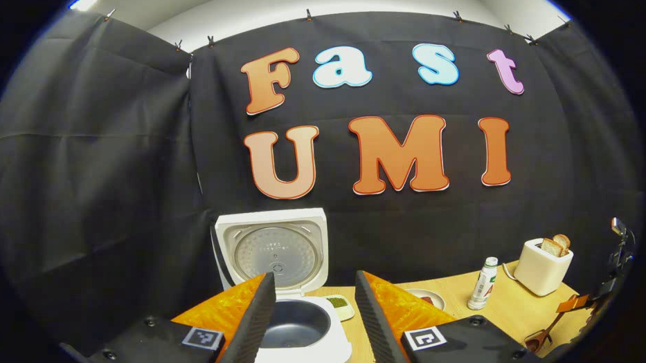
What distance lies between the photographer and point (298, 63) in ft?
2.687

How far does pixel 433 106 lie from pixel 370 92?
241mm

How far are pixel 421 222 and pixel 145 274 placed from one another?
3.335ft

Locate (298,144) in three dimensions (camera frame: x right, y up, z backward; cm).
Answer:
(-9.2, 15.9, -82.9)

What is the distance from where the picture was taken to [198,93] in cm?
91.8

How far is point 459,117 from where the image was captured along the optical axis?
2.176ft

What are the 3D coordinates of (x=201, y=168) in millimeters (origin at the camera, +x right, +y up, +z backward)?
(-577, 74, -938)

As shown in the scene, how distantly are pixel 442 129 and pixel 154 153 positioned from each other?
3.518 feet

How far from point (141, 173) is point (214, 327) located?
0.813 meters

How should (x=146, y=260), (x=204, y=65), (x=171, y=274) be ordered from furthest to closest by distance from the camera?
(x=204, y=65)
(x=171, y=274)
(x=146, y=260)

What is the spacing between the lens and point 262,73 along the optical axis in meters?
0.858

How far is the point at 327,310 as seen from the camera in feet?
1.348

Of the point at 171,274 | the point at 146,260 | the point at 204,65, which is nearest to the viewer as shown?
the point at 146,260

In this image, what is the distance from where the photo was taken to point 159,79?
71.2cm

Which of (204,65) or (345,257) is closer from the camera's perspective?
(345,257)

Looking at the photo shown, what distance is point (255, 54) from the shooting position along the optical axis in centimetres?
85.6

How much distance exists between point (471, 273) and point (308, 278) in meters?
0.640

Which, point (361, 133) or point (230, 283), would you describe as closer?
point (361, 133)

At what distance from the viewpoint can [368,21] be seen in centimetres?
72.5

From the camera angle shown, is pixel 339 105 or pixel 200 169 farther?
pixel 200 169

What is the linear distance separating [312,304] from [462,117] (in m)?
0.820

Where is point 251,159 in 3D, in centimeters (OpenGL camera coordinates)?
(-30.1, 10.7, -89.9)

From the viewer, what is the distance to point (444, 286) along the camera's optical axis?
1.997ft
